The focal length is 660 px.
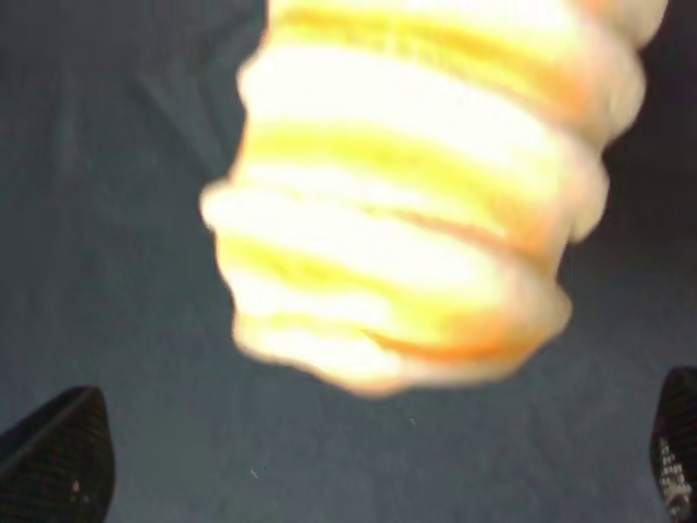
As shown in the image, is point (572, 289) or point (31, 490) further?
point (572, 289)

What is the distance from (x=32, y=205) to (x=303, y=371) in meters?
0.162

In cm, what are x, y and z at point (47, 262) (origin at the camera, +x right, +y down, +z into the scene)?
(-15.3, -0.2, 33.2)

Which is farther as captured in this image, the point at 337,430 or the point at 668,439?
the point at 337,430

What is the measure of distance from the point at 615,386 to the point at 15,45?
1.124ft

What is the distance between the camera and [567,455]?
29.3 centimetres

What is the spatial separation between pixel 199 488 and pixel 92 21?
0.239m

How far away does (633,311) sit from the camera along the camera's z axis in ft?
0.983

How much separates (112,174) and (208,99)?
6.1 centimetres

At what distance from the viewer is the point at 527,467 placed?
0.965 feet

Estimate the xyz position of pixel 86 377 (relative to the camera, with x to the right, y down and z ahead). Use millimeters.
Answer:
(-129, 54, 321)

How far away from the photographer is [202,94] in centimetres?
33.1

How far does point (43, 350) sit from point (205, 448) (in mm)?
95

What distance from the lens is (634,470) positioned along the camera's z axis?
0.290 meters

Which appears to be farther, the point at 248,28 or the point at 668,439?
the point at 248,28

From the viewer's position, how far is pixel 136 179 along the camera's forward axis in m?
0.332

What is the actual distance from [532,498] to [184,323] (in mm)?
179

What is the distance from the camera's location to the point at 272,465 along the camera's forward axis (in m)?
0.306

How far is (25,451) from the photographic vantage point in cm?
9.9

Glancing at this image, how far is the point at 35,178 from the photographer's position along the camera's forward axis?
1.109 ft

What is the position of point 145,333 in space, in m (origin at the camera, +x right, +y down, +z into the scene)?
(-0.101, 0.033, 0.322)
